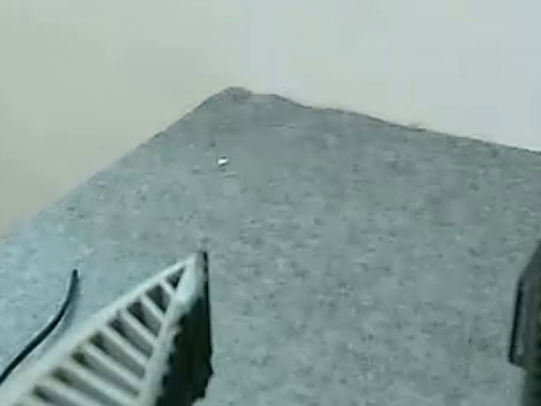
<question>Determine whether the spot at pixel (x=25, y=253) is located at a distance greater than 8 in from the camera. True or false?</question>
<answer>True</answer>
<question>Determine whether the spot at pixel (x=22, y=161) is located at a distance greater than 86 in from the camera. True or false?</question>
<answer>False</answer>
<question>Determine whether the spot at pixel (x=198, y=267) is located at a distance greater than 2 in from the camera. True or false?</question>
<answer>True</answer>
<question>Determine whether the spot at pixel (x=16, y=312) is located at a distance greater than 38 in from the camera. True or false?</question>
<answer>False</answer>
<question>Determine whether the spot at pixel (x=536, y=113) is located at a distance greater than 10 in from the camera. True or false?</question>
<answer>True</answer>
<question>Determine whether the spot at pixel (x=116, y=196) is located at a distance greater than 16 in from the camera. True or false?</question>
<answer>True</answer>
